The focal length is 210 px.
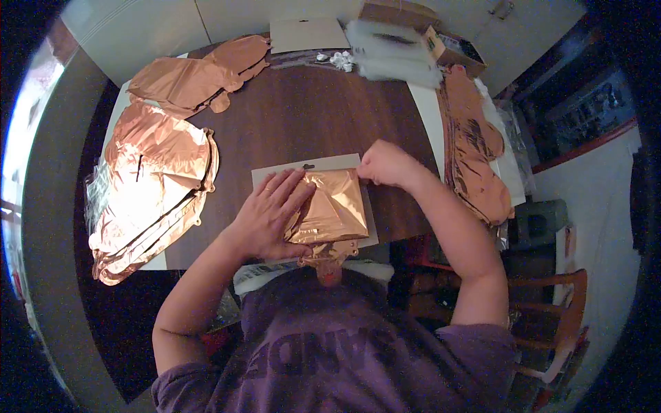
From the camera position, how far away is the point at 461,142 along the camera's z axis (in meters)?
0.408

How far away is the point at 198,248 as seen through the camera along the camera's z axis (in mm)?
318

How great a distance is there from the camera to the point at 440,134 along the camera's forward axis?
404 mm

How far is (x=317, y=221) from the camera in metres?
0.334

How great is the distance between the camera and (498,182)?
406 millimetres

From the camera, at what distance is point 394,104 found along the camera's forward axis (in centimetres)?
41.0

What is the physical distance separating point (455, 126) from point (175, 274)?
677 mm

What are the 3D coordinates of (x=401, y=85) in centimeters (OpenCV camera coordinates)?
(17.7, -26.9, 42.1)

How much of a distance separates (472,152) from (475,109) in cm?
15.1

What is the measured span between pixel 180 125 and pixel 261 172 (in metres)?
0.228

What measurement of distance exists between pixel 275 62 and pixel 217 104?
16.5cm

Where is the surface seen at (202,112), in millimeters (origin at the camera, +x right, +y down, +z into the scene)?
(-261, -186, 367)

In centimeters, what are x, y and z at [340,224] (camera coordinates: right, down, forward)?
(2.3, 3.9, 32.8)

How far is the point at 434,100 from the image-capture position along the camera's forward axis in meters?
0.418

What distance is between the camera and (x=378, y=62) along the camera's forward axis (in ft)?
1.334

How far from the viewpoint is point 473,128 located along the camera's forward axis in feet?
1.386
